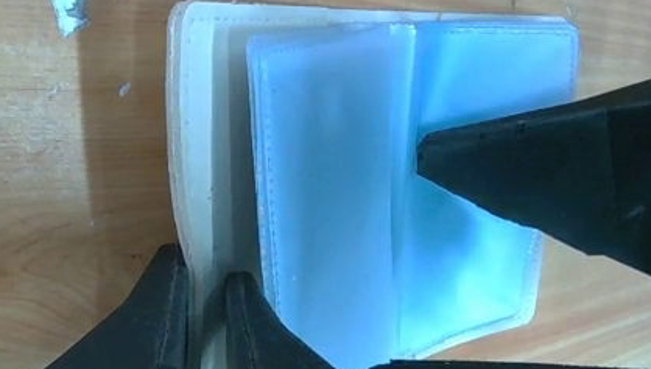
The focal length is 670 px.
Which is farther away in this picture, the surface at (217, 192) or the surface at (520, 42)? the surface at (520, 42)
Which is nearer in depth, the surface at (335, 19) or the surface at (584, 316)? the surface at (335, 19)
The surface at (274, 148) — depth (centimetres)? approximately 13.9 cm
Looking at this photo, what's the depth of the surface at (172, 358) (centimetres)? approximately 9.3 cm
